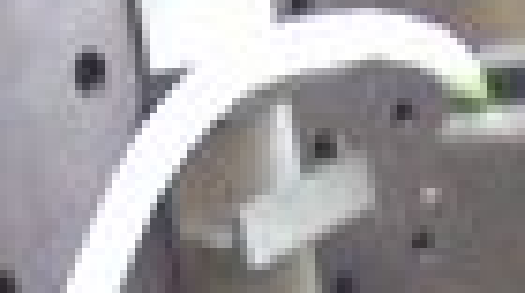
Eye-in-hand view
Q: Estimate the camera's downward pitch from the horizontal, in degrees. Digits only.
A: 57
